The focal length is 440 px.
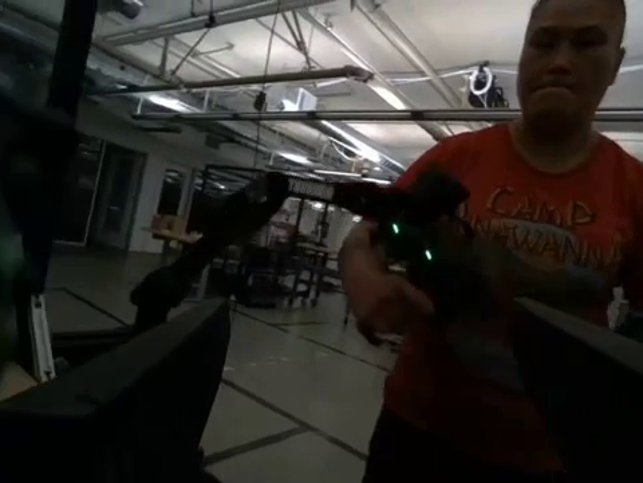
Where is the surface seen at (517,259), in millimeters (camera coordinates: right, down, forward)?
(283, 26, 616)

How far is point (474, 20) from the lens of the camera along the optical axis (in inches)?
120.27

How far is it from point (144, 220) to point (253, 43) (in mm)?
2309

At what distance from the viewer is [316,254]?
5.024 meters

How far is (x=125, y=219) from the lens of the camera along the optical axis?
4.973 metres

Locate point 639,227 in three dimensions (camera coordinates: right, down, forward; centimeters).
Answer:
(46.4, -2.0, 61.3)

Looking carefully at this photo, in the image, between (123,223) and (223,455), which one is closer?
(223,455)

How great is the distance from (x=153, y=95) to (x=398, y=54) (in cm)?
287.4

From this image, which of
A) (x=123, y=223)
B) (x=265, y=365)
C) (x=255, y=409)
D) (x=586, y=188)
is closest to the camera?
(x=586, y=188)

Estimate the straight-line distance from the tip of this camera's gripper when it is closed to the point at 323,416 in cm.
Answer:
261.2

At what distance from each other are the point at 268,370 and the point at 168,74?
3.657m

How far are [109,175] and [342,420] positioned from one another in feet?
13.024

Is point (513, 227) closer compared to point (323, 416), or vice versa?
point (513, 227)

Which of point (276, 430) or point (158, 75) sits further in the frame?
point (158, 75)

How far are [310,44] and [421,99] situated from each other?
1.151 m

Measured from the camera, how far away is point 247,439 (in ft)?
7.026

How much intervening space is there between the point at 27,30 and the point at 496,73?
4.513 m

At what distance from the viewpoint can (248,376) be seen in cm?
294.4

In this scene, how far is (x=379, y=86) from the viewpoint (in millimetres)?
3746

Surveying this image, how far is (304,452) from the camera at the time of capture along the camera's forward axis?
6.841ft

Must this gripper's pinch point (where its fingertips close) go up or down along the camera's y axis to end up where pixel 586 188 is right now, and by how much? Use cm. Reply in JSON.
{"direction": "up", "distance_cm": 9.8}

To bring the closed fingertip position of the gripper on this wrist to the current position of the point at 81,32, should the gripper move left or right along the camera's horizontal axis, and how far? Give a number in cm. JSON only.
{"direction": "left", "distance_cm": 40.0}

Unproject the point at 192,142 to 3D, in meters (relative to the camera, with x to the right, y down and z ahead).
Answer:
(-1.517, -1.155, 5.142)

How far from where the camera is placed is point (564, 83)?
1.932 feet

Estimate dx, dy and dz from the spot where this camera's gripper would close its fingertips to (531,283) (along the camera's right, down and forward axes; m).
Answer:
(0.285, 0.040, 0.496)

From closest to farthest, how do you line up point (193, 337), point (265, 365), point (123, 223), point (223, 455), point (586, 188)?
1. point (193, 337)
2. point (586, 188)
3. point (223, 455)
4. point (265, 365)
5. point (123, 223)

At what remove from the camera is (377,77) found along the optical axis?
3.689 m
